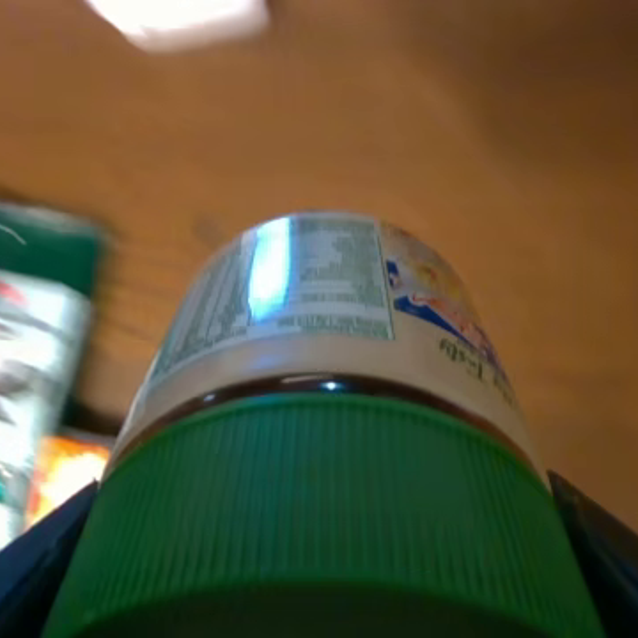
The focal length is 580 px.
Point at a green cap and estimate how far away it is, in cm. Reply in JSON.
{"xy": [314, 514], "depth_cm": 5.5}
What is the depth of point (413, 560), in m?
0.053
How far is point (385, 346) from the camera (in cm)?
7.5
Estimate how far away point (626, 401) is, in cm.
31.8
